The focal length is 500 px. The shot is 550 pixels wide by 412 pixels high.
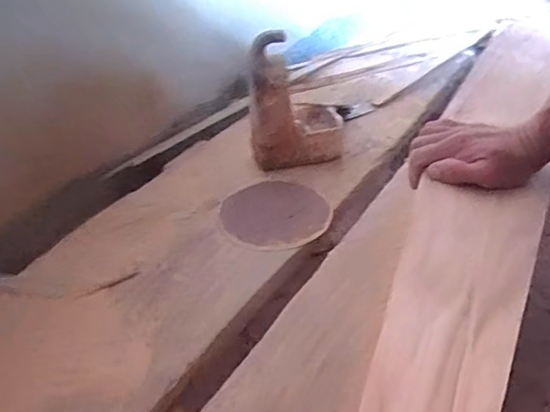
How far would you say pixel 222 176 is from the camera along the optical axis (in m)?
0.836

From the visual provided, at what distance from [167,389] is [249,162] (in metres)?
0.438

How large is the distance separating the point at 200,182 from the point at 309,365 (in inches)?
15.09

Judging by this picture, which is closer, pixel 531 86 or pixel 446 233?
pixel 446 233

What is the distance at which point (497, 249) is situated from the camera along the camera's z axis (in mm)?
460

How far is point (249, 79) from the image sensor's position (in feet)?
3.587

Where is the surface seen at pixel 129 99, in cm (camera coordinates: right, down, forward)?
(-25.9, -19.0, 90.2)

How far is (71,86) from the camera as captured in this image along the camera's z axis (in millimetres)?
815

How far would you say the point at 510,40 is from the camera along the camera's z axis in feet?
2.877

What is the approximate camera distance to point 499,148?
51.3cm

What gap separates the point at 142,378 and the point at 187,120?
0.589 meters

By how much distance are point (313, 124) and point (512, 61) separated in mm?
333

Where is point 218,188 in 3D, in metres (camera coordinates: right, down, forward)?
(-0.090, -0.028, 0.805)

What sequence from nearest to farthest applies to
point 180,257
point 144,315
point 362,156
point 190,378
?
point 190,378 → point 144,315 → point 180,257 → point 362,156

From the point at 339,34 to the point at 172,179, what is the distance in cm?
80.1

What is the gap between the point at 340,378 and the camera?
20.58 inches

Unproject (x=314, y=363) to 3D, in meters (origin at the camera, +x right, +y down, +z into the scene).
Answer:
(0.043, 0.171, 0.541)

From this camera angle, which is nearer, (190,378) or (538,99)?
(190,378)

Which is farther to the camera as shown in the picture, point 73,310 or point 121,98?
point 121,98

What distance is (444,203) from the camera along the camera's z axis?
0.520m

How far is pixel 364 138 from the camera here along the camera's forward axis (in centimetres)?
92.6

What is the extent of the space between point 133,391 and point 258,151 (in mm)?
428

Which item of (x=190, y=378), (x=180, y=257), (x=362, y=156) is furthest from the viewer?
(x=362, y=156)
